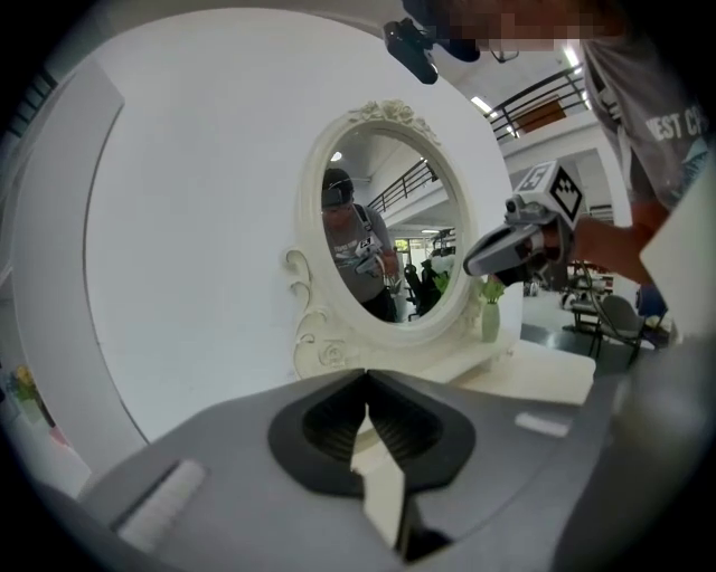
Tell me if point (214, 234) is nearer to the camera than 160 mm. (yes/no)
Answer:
no
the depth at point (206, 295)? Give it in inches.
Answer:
Looks like 12 in.
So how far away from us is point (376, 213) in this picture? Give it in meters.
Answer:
I'd say 0.41 m.
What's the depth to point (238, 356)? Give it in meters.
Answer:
Maybe 0.33 m.
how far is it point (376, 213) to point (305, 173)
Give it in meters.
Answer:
Approximately 0.19 m.
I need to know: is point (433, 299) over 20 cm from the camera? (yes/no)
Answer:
yes
